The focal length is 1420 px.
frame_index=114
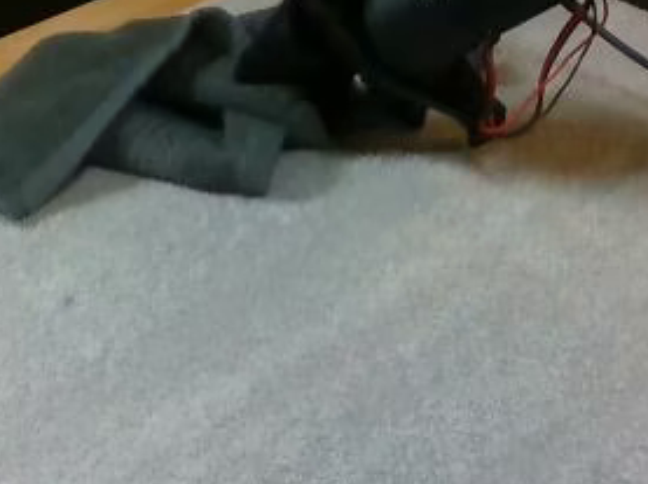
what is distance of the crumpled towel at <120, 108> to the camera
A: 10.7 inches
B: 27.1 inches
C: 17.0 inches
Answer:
B
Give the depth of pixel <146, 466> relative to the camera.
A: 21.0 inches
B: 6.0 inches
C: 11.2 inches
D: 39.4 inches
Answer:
A
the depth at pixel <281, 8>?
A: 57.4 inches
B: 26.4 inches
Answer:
B
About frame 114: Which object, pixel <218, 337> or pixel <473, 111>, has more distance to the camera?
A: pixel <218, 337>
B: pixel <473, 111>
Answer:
B
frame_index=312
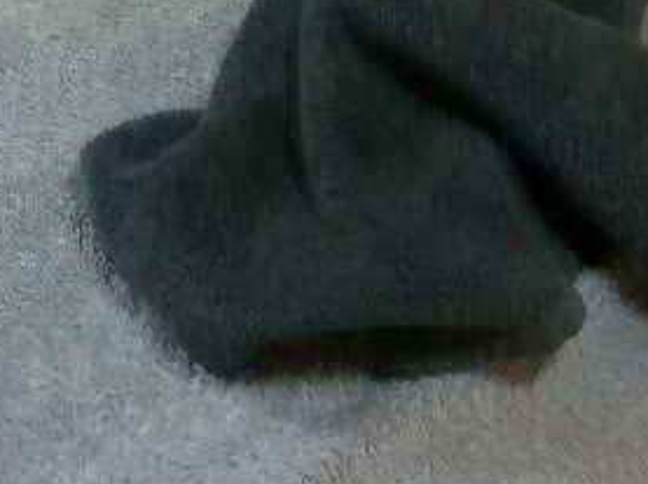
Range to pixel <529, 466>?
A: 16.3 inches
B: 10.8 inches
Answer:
A
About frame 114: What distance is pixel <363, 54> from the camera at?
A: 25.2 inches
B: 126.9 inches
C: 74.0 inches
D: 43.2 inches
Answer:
A
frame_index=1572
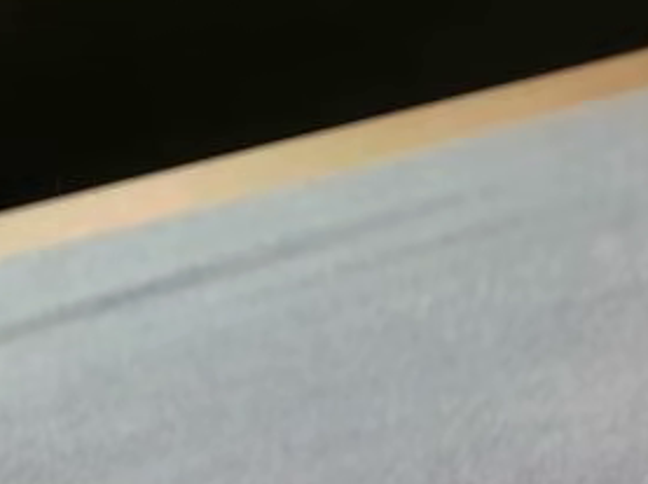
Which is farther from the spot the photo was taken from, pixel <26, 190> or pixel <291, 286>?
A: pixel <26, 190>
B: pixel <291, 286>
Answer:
A
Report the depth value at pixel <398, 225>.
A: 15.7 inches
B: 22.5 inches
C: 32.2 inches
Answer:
C
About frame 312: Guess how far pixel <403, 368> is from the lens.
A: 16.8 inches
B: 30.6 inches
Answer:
A
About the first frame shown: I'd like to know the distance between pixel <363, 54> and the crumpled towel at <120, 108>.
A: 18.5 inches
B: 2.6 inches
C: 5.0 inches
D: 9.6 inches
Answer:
C
